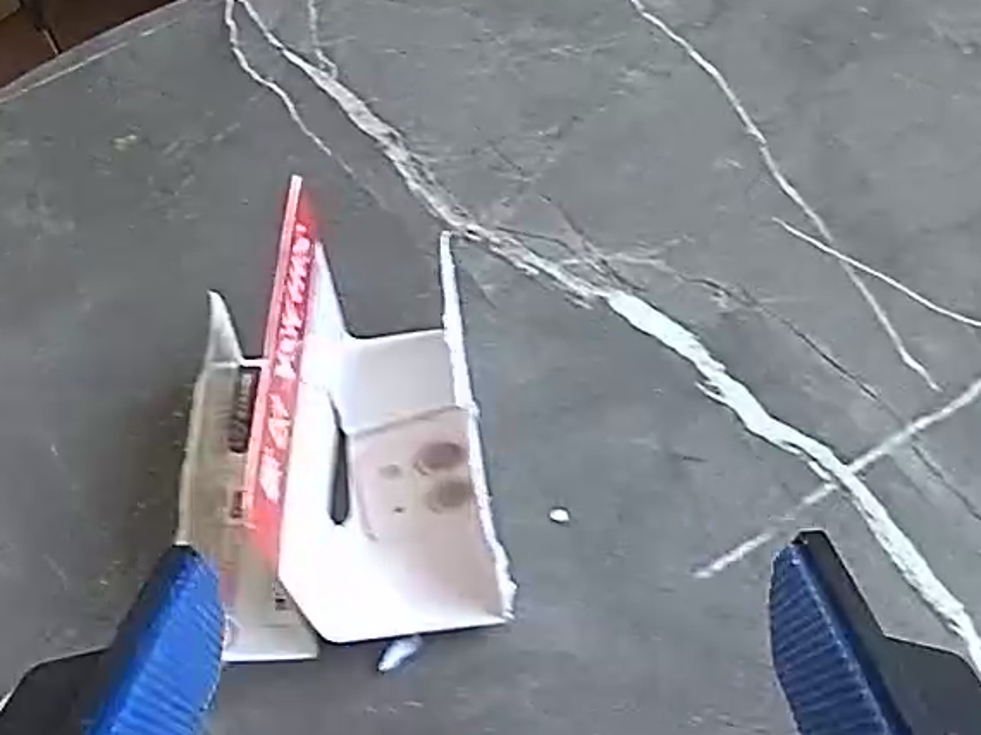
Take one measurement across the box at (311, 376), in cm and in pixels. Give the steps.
Physical span ≈ 7.6 cm
Opposite edges: (283, 219), (360, 640)
Span in pixels = √((360 - 283)² + (640 - 219)²) = 428 px
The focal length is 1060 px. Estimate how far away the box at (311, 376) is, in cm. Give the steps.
Distance from the camera = focal length · physical span / span in pixels = 1060 · 7.6 / 428 = 18.8 cm
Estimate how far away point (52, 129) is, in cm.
32.5
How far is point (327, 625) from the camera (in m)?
0.174
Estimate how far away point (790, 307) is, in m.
0.217
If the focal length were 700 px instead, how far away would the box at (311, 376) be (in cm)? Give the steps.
Distance from the camera = focal length · physical span / span in pixels = 700 · 7.6 / 428 = 12.4 cm
